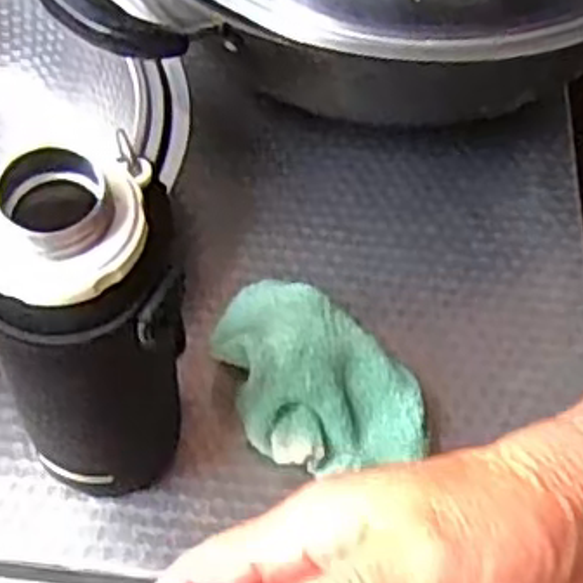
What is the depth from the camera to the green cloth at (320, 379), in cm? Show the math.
Edge pixels: (235, 399), (424, 399)
True span parallel to the image plane ≈ 9.9 cm
Span in pixels = 424 - 235 = 189 px
Focal length ≈ 1010 px
Distance from the camera = focal length * true span / span in pixels = 1010 * 9.9 / 189 = 52.9 cm
